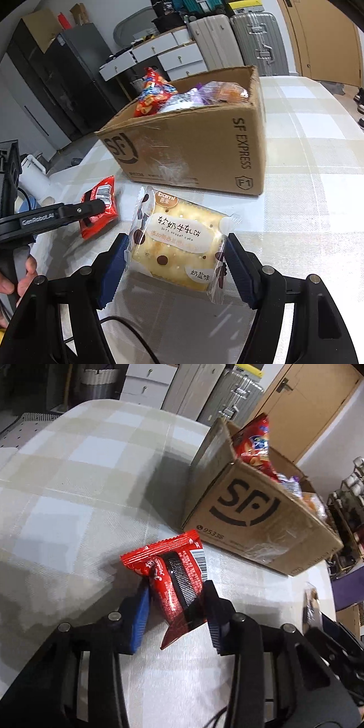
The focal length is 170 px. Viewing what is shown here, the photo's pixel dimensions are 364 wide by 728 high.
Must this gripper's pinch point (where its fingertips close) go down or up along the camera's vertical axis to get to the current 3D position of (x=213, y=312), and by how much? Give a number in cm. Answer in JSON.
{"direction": "down", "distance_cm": 7.4}

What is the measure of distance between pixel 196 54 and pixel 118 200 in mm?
1495

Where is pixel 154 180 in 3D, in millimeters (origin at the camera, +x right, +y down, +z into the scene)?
(-40, -2, 251)

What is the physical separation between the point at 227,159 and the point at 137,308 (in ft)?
0.611

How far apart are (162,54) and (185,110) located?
160.0cm

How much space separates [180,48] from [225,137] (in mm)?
1541

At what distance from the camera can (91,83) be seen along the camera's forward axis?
158.6 cm

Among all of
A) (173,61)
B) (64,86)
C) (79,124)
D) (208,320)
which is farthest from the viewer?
(79,124)

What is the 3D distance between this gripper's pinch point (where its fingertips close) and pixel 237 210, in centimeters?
9.1

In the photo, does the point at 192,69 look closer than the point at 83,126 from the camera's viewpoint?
Yes

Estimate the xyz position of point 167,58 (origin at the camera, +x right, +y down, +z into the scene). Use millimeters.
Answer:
(-118, -1145, 1293)

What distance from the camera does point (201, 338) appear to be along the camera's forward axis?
4.30 inches

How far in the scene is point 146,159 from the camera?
0.717ft

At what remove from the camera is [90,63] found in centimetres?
145.4

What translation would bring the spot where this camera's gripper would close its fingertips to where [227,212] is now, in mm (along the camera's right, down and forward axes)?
(56, -12, 64)

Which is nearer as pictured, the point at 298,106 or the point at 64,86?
the point at 298,106

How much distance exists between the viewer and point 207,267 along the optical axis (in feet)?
0.328

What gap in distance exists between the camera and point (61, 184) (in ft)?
2.298

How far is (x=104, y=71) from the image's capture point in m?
1.460

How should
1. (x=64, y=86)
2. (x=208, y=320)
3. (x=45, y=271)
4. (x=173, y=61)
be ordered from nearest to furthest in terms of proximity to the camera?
(x=208, y=320)
(x=45, y=271)
(x=173, y=61)
(x=64, y=86)

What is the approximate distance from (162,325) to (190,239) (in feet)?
0.359

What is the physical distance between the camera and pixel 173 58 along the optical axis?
1279 mm

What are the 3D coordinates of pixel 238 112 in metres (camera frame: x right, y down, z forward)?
(0.043, -0.053, 0.118)

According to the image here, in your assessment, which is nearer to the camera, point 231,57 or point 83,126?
point 231,57

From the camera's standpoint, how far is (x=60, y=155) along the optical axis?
270.4cm

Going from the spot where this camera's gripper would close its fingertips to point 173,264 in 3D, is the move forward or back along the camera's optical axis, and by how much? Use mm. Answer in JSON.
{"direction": "back", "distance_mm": 23}

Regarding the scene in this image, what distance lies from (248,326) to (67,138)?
3.456 meters
